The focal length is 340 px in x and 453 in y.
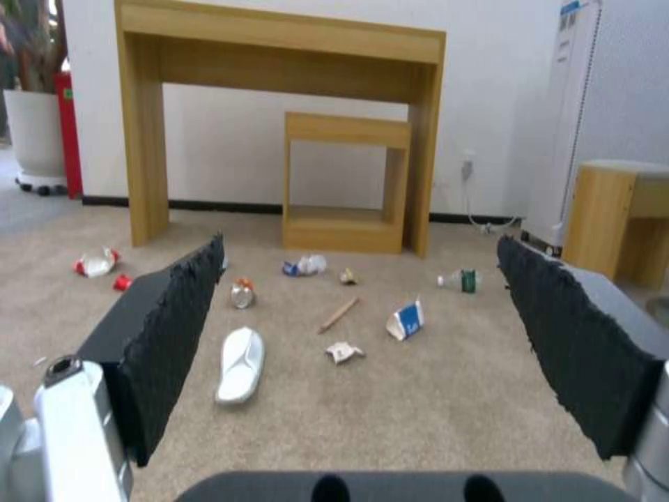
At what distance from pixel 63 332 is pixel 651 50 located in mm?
2525

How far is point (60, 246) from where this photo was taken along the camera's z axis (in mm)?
1427

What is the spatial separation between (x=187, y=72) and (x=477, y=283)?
157.6cm

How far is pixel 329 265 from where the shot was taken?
1.458m

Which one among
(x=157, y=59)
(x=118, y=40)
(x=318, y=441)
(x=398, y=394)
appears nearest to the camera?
(x=318, y=441)

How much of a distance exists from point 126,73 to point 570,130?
2.069m

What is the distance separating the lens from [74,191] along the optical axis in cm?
211.9

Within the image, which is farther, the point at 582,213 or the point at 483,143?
the point at 483,143

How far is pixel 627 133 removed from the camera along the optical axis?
1686 mm

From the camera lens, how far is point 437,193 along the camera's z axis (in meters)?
2.253

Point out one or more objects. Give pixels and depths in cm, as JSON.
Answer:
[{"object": "carton", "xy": [407, 321], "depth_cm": 102.1}]

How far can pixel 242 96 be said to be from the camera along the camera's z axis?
2.009 meters

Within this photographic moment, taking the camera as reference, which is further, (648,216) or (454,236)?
(454,236)

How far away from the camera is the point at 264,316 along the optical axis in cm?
106.4

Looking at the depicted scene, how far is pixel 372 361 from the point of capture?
902mm

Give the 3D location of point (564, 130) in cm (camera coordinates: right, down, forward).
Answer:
(118.7, -46.8, 173.0)

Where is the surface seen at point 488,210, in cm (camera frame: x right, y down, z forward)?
(104.8, -20.4, 230.6)

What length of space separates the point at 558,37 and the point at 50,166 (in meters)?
3.061
